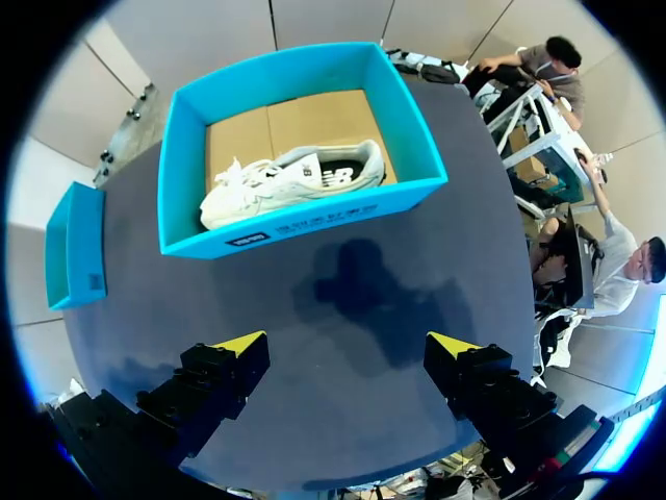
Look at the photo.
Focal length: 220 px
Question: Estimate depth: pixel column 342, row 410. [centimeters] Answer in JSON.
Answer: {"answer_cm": 34.7}

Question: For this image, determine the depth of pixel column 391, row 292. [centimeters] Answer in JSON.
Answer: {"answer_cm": 36.7}

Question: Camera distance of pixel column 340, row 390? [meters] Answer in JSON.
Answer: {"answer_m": 0.349}

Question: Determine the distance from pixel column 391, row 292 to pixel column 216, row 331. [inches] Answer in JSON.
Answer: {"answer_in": 12.8}

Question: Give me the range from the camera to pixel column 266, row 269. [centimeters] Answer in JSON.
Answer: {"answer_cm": 34.9}

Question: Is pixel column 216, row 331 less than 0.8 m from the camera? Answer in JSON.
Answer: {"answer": true}

